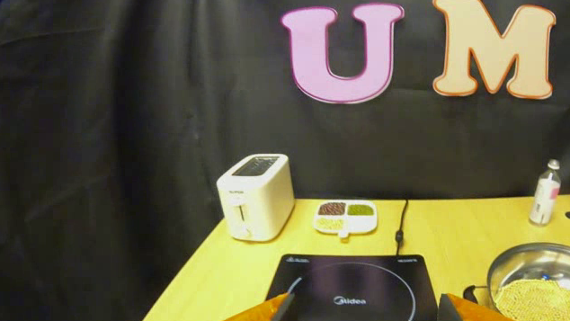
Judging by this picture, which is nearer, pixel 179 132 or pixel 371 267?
pixel 371 267

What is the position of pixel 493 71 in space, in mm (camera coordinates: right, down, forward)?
(505, -273, 556)

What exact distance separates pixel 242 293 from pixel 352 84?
60.3 cm

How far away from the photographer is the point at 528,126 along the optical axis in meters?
0.577

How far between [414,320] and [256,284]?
11.81 inches

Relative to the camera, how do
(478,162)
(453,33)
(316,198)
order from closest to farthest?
1. (453,33)
2. (478,162)
3. (316,198)

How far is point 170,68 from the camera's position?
781mm

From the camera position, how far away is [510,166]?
2.073 feet

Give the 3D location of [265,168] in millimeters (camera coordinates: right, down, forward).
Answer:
(-49, 22, 711)

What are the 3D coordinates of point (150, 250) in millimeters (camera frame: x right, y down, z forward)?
(-397, 268, 715)

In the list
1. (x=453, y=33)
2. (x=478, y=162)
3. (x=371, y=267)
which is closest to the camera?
(x=371, y=267)

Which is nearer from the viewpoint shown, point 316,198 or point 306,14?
point 306,14

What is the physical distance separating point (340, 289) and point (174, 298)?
12.79 inches

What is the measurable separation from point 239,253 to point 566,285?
68.1 cm

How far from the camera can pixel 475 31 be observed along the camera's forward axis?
0.537m

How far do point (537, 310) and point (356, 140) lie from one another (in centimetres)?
61.9

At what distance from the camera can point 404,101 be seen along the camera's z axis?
0.672m

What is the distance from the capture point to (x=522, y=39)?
0.495 metres

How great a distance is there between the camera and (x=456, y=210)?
66.0 centimetres

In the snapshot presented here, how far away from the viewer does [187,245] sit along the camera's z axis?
34.55 inches

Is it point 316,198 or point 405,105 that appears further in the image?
point 316,198

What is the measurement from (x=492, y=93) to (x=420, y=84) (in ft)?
0.663

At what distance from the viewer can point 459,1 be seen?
523 mm
